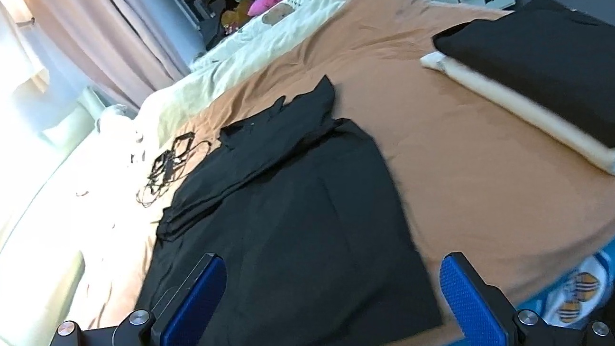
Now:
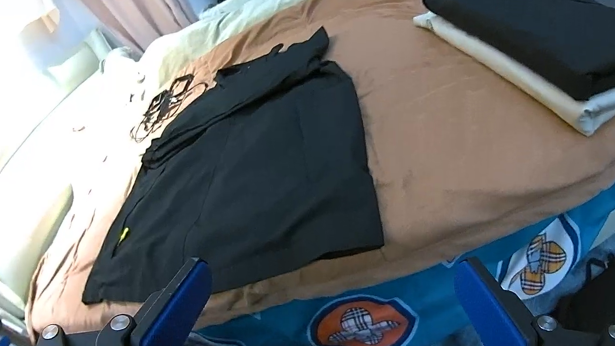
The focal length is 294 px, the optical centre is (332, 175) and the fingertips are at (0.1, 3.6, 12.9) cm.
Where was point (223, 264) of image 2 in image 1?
out of view
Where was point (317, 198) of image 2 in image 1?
[370, 287]
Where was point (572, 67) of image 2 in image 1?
[604, 117]
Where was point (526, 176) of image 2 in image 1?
[568, 230]
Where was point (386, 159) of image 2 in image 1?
[430, 233]
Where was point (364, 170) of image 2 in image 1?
[411, 248]
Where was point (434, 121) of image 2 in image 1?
[471, 183]
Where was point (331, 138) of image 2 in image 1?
[369, 215]
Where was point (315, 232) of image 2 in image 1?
[373, 321]
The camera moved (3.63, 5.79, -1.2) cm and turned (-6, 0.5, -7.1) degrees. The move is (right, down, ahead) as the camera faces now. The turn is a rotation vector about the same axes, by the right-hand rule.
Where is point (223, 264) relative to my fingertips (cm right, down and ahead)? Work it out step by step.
In image 1: out of view, so can't triangulate
Depth by eye ≈ 28.7 cm
Right of the camera ≈ -11.6 cm
Down from the camera ≈ 9.4 cm
From the fingertips = (right, down, depth) - fingertips = (-11.6, 9.4, 28.7) - (0.1, 3.6, 12.9) = (-11.7, 5.8, 15.8) cm
Between the fingers? no
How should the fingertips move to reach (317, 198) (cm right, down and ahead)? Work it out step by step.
In image 1: (370, 287)
Lens distortion: too large to triangulate
Depth by eye ≈ 28.5 cm
Right of the camera = (x - centre x) · depth / focal length = (317 - 332) · 28.5 / 294 = -1.5 cm
Down from the camera = (y - centre y) · depth / focal length = (198 - 175) · 28.5 / 294 = 2.2 cm
From the fingertips = (right, down, depth) - fingertips = (-1.5, 2.2, 28.5) - (0.1, 3.6, 12.9) = (-1.6, -1.4, 15.6) cm
Between the fingers? no
